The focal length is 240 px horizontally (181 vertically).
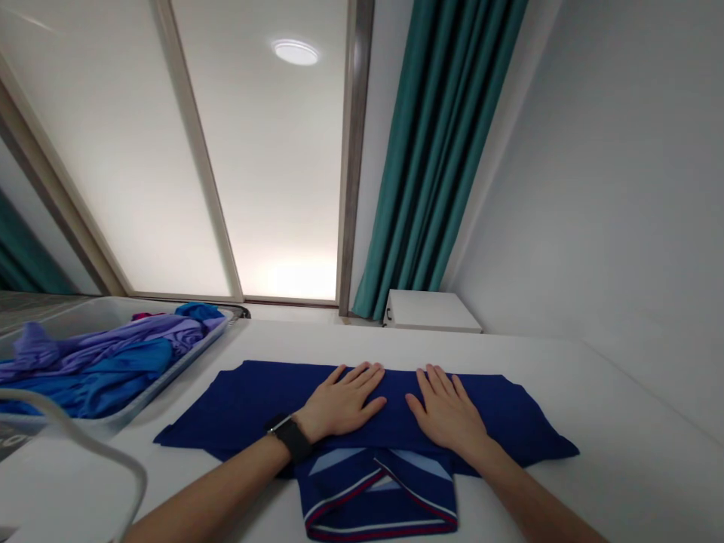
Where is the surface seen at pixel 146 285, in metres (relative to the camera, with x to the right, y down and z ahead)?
(-1.788, 0.158, 2.069)

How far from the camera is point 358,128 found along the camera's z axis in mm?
1127

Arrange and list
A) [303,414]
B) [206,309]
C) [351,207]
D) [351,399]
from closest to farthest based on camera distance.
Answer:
[303,414] → [351,399] → [206,309] → [351,207]

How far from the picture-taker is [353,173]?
4.110 feet

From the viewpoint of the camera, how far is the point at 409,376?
1.473 ft

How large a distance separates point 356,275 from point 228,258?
100.9cm

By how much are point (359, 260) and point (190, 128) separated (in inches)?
48.47

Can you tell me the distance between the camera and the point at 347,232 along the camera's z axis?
4.726 ft

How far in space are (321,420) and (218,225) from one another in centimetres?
175.3

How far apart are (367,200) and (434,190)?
0.349m

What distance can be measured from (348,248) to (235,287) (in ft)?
3.729

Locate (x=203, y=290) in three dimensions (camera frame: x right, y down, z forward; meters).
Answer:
(-1.333, 0.213, 2.075)

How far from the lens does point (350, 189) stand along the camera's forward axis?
1.304 m

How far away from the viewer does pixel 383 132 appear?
1072 millimetres

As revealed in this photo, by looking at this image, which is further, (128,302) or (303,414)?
(128,302)

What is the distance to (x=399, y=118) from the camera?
1001 millimetres

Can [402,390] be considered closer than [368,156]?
Yes

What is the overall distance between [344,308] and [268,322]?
0.776 m

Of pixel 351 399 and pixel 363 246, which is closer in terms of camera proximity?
pixel 351 399

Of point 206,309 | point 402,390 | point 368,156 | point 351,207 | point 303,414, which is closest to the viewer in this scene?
point 303,414

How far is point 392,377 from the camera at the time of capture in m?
0.444

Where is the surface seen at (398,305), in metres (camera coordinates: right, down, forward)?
(0.203, 0.248, 1.285)

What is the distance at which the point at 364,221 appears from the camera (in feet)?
4.386
